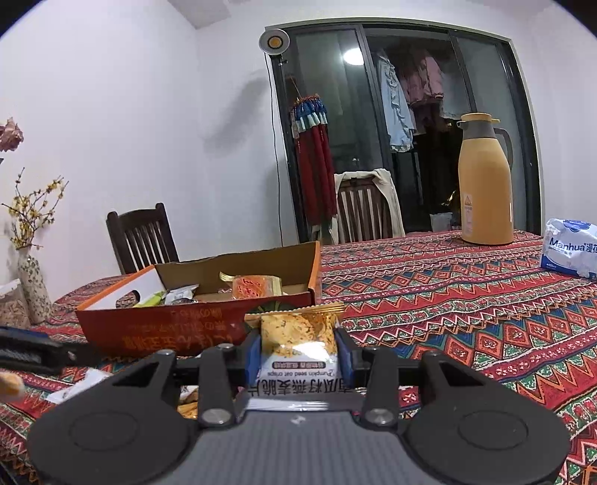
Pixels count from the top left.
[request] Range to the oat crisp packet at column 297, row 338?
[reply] The camera is 12.6 cm from the oat crisp packet at column 297, row 338.
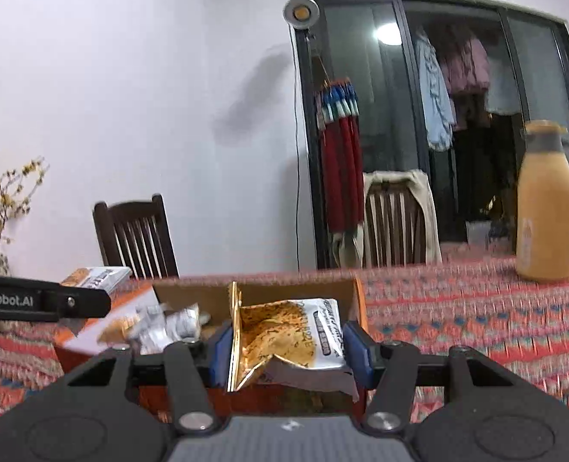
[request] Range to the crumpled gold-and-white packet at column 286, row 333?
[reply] The camera is 13.4 cm from the crumpled gold-and-white packet at column 286, row 333.
